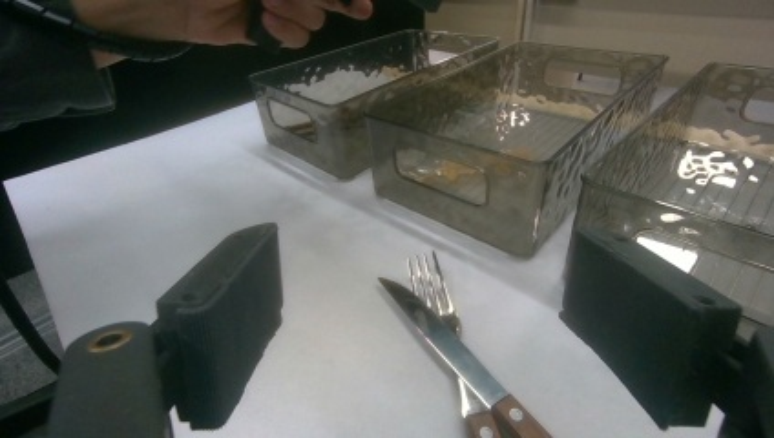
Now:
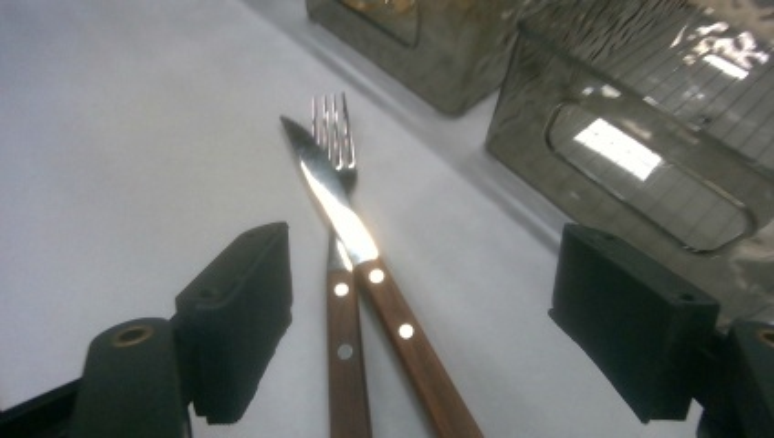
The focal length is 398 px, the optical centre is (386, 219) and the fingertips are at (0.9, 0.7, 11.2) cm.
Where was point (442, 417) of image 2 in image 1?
out of view
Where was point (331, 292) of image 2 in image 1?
[477, 437]
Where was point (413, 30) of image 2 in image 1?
[482, 193]
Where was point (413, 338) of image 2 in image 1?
out of view
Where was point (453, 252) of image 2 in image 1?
[574, 381]
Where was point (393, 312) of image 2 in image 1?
out of view
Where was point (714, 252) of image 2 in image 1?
out of view
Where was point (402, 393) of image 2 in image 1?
out of view
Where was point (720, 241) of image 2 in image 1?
out of view
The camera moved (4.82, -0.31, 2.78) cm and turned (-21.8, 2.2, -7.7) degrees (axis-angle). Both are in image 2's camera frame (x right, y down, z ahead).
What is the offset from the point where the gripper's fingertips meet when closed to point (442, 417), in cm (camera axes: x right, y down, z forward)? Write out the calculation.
Match in image 1: out of view, so can't triangulate
Depth by eye ~ 14.7 cm
Right of the camera = (x - centre x) * depth / focal length = (442 - 386) * 14.7 / 398 = 2.1 cm
Down from the camera = (y - centre y) * depth / focal length = (417 - 219) * 14.7 / 398 = 7.3 cm
From the fingertips = (right, down, depth) - fingertips = (2.1, 7.3, 14.7) - (0.9, 0.7, 11.2) = (1.2, 6.6, 3.5) cm
Is that point where the fingertips would close? no
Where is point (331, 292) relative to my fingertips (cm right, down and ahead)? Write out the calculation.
Match in image 1: (477, 437)
Lens distortion: small
Corrected for the turn = (477, 437) rotated by (21.8, -2.2, 7.7) degrees = (434, 274)
Shift in x = 434 - 331 = 103 px
Pixels from centre = 434 - 386 = 48 px
Depth = (focal length * move right - pixels from centre * move ahead) / shift = (398 * 4.82 - 48 * 2.78) / 103 = (1918.36 - 133.44) / 103 = 1784.92 / 103 = 17.3 cm
Right of the camera = (x - centre x) * depth / focal length = (331 - 386) * 17.3 / 398 = -2.4 cm
Down from the camera = (y - centre y) * depth / focal length = (292 - 219) * 17.3 / 398 = 3.2 cm
From the fingertips = (right, down, depth) - fingertips = (-2.4, 3.2, 17.3) - (0.9, 0.7, 11.2) = (-3.3, 2.5, 6.1) cm
Is that point where the fingertips would close? no
